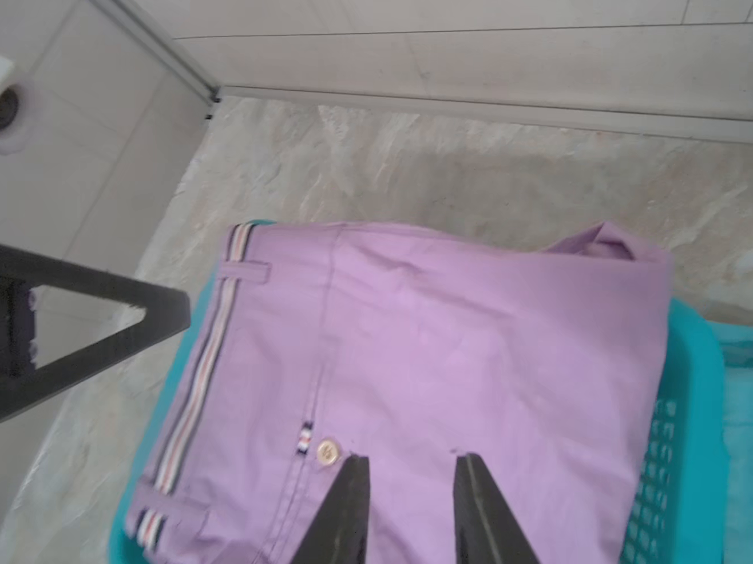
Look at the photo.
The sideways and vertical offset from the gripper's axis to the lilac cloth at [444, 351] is 1.5 cm to the right and 7.3 cm down.
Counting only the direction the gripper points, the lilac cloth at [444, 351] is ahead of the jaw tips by 12.0 cm.
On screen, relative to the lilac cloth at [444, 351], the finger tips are lower.
